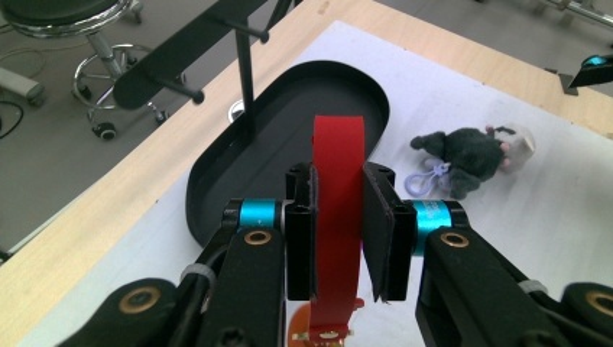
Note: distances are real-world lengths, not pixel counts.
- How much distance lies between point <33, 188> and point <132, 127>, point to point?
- 357mm
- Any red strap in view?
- yes
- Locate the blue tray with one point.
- can't see any blue tray
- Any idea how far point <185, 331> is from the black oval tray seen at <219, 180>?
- 312mm
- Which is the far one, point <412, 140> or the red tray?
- not visible
